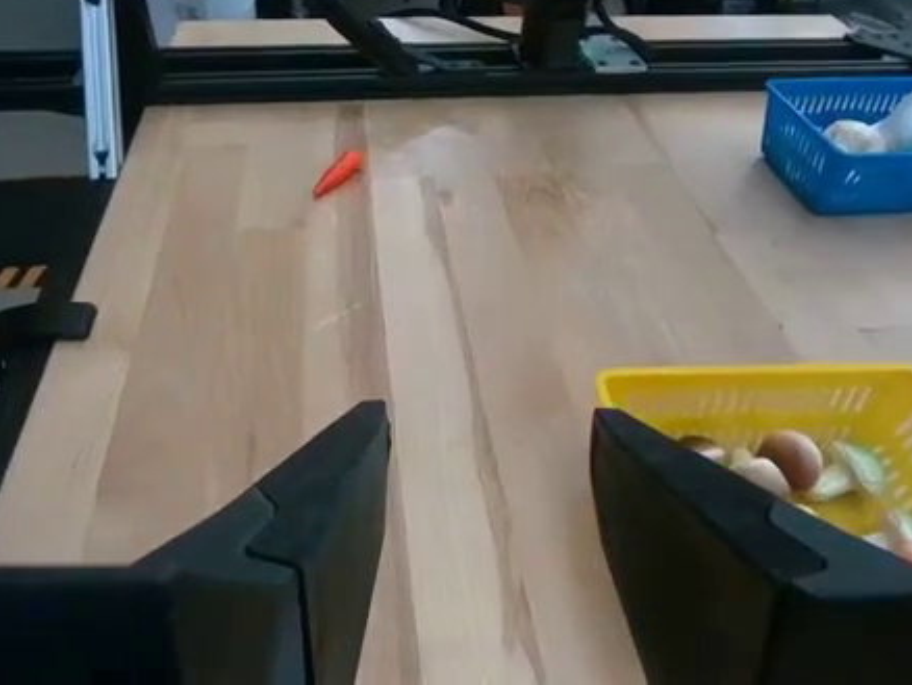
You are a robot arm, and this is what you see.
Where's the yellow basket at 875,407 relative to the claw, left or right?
right

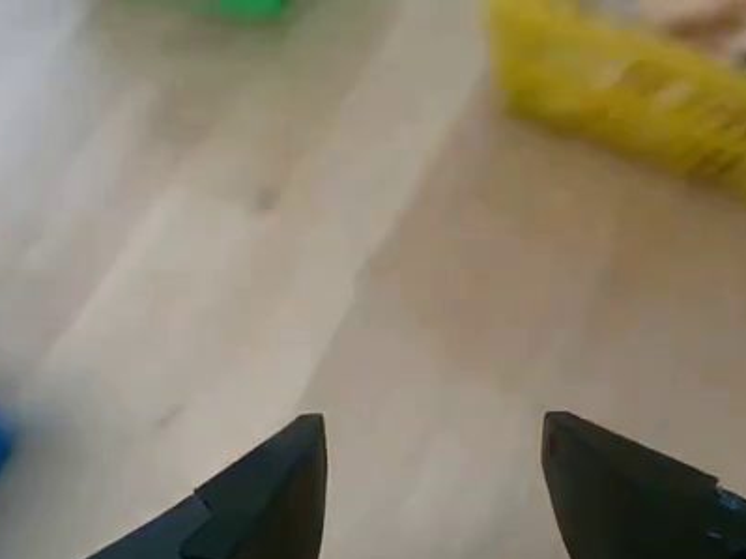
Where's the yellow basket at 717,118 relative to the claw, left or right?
right

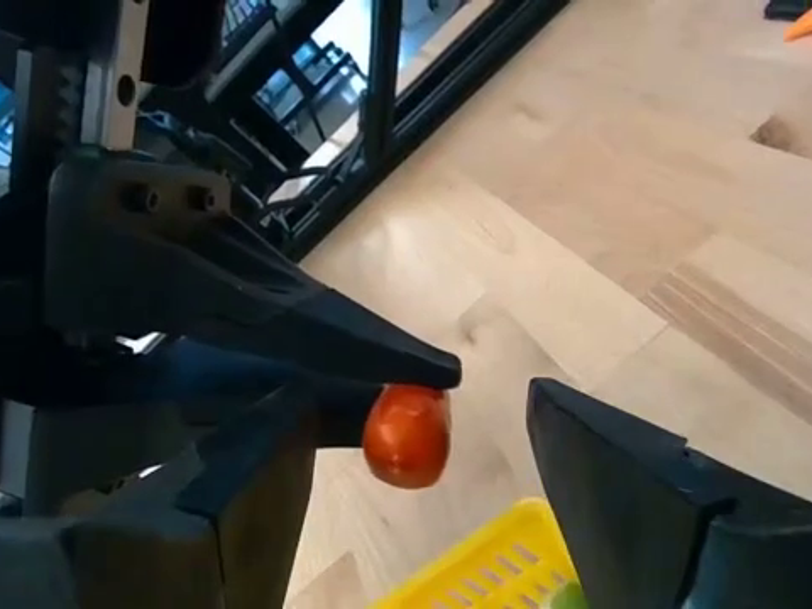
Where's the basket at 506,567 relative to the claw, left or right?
right

